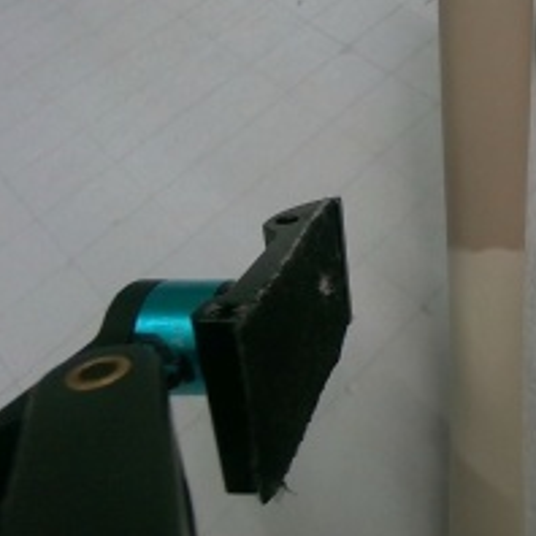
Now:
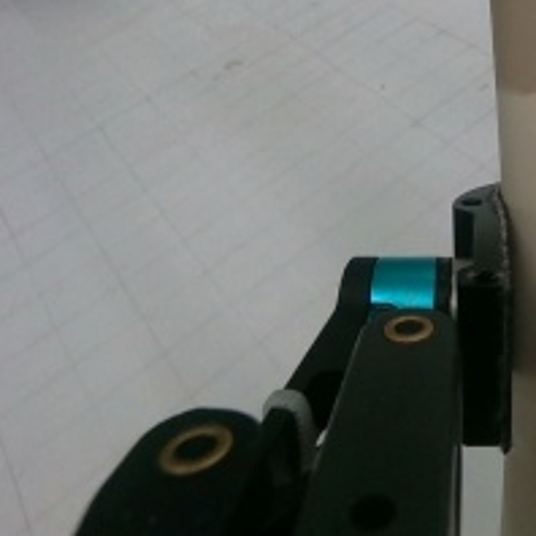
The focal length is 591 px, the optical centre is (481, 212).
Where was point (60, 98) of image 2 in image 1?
out of view
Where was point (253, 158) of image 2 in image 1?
[129, 100]
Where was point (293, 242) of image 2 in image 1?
[192, 213]
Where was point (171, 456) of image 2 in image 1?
on the gripper
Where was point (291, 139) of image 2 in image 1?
[180, 74]
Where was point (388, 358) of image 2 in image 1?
on the gripper
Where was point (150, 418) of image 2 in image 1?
out of view
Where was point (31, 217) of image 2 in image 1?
out of view
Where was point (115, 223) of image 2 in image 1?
out of view
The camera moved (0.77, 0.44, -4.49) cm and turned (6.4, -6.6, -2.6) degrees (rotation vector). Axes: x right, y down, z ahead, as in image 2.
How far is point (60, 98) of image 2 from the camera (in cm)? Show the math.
Match in image 1: out of view, so can't triangulate
Depth by eye: about 28.5 cm
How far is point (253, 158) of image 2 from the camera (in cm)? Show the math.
Match in image 1: (129, 100)
Lens distortion: small
Without the rotation = (129, 100) rotated by (-6.4, 6.6, 2.6) degrees = (224, 159)
Shift in x = 224 - 253 = -29 px
Pixels from centre = 224 - 481 = -257 px
Depth = (focal length * move right - pixels from centre * move ahead) / shift = (591 * 0.77 - (-257) * (-4.49)) / (-29) = (455.07 - 1153.93) / (-29) = -698.86 / (-29) = 24.1 cm
